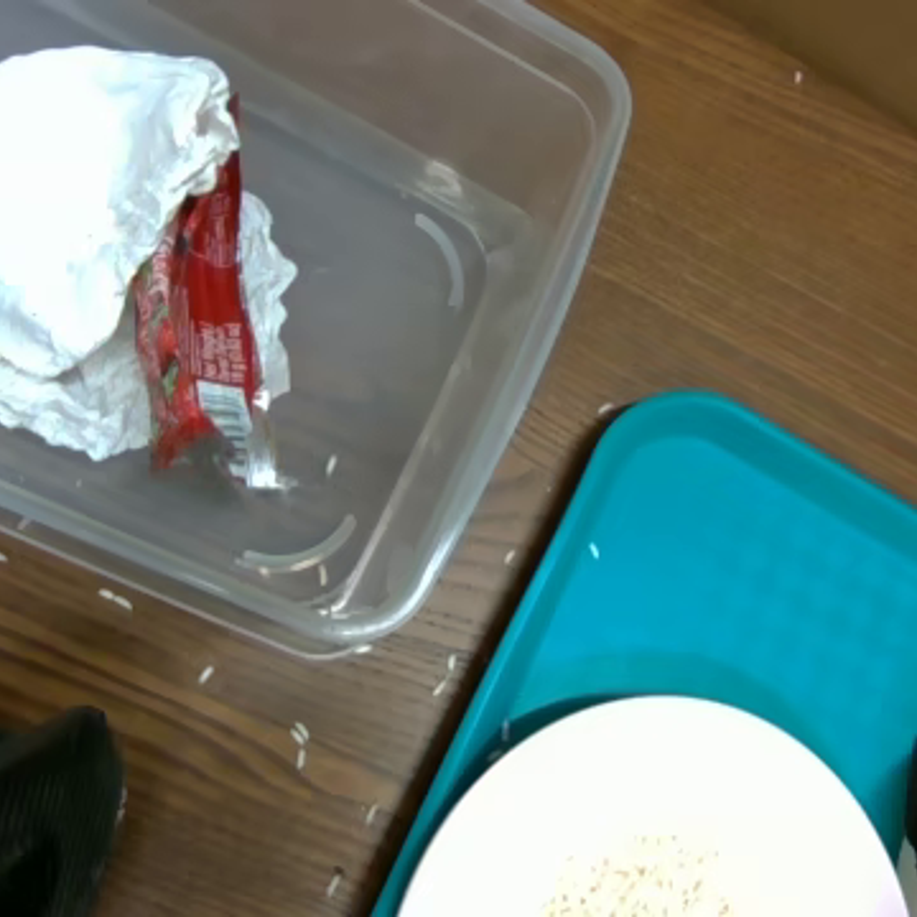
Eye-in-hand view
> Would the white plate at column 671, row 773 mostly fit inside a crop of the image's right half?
Yes
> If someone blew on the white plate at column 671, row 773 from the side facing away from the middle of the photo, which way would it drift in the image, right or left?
Left
